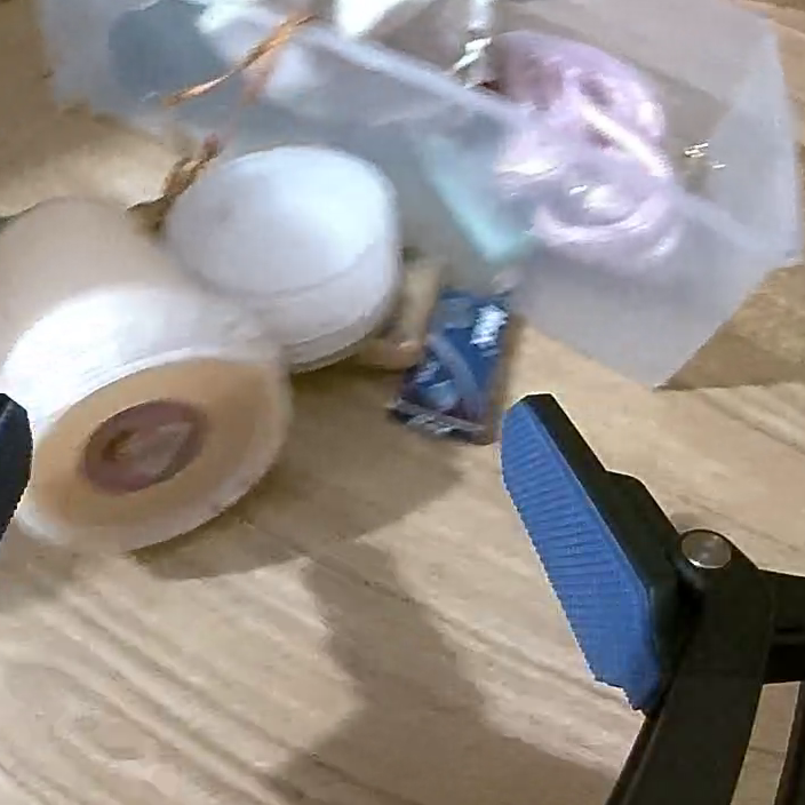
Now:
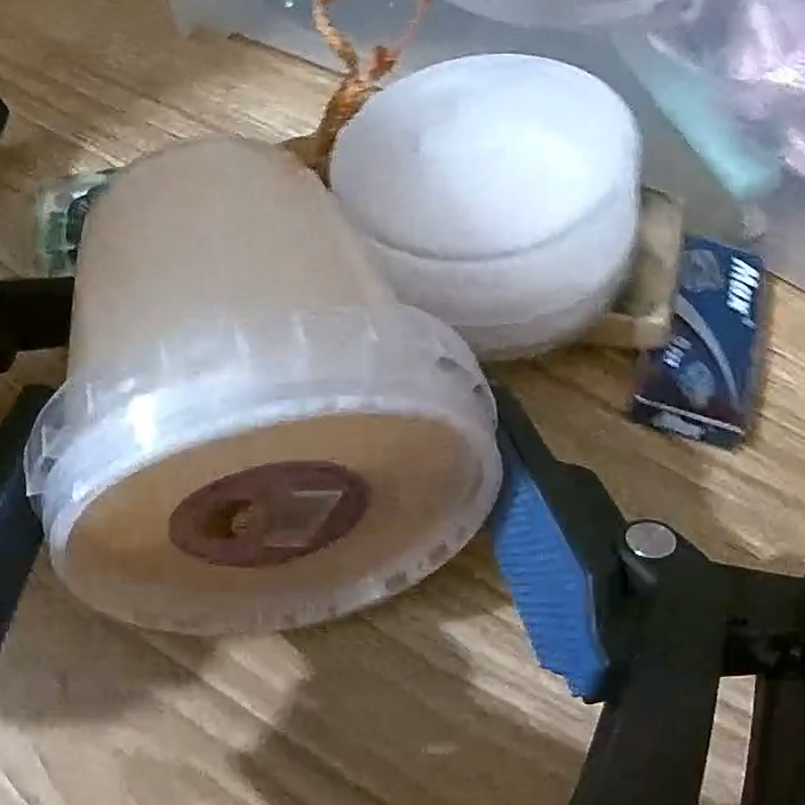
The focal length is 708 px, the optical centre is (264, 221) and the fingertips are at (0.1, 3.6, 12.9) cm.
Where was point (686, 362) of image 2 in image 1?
[437, 378]
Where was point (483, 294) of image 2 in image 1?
[272, 321]
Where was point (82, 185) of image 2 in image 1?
out of view
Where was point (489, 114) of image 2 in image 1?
[288, 192]
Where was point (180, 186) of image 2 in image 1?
[53, 236]
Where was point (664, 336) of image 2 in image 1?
[418, 359]
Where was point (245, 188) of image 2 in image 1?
[102, 239]
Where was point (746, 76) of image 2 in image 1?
[505, 166]
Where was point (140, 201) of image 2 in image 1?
[32, 244]
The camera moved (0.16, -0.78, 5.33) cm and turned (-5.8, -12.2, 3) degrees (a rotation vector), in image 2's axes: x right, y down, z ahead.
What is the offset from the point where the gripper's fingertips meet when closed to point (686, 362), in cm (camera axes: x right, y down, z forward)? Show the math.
In image 1: (437, 378)
Lens distortion: too large to triangulate
Depth ≈ 12.9 cm
Right of the camera ≈ 9.0 cm
Down from the camera ≈ 3.0 cm
Offset = (right, down, depth) - fingertips = (9.0, 3.0, 12.9) - (0.1, 3.6, 12.9) = (8.9, -0.6, 0.0) cm
If I closed now, would that point be between the fingertips? no
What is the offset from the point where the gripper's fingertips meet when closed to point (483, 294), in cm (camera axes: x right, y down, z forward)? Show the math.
In image 1: (272, 321)
Lens distortion: too large to triangulate
Depth ≈ 12.1 cm
Right of the camera ≈ 3.9 cm
Down from the camera ≈ 1.3 cm
Offset = (right, down, depth) - fingertips = (3.9, 1.3, 12.1) - (0.1, 3.6, 12.9) = (3.8, -2.3, -0.8) cm
If I closed now, would that point be between the fingertips? no
